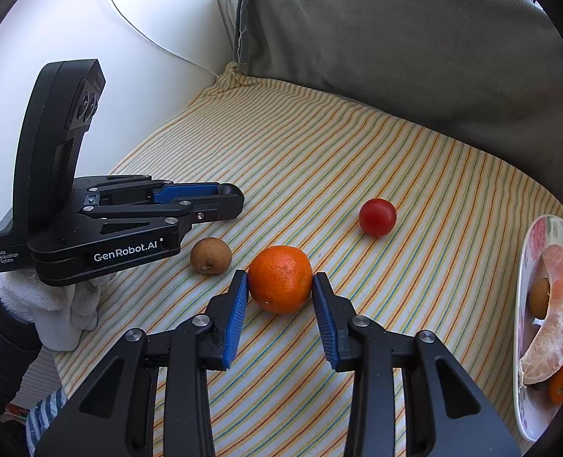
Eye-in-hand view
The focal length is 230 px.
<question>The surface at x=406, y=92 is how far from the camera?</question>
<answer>about 181 millimeters</answer>
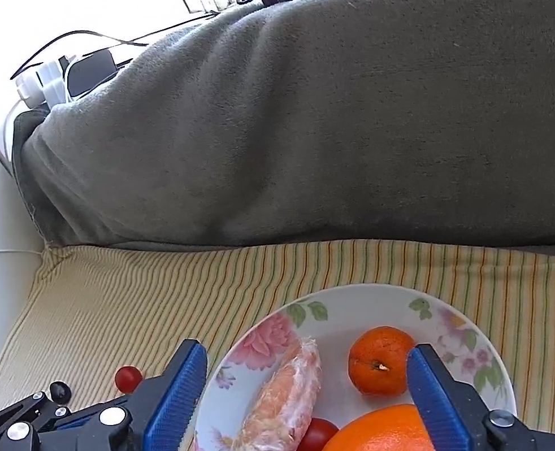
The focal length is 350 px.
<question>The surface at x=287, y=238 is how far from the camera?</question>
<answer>about 295 millimeters</answer>
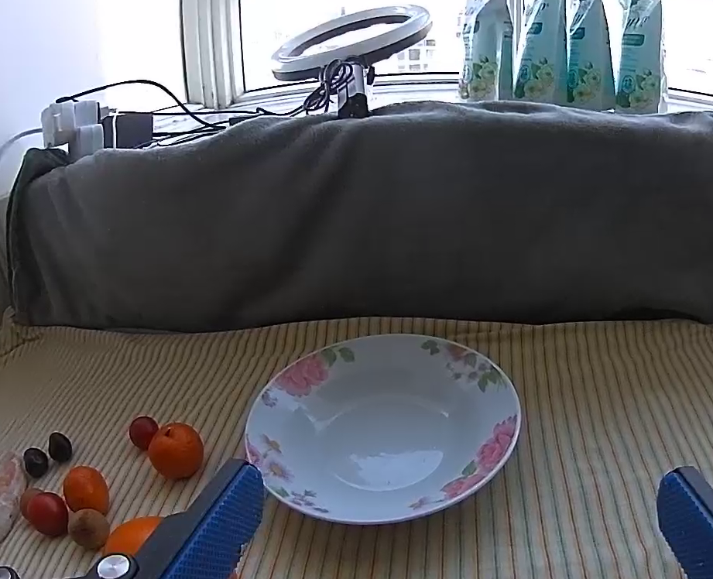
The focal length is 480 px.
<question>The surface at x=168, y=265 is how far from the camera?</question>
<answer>about 443 millimeters</answer>
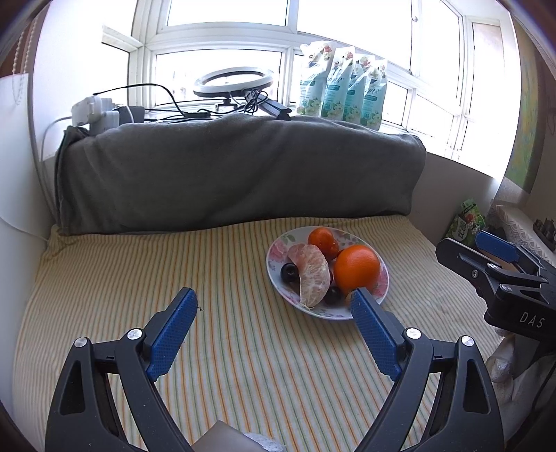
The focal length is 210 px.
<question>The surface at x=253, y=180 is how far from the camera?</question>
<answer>about 341 millimeters</answer>
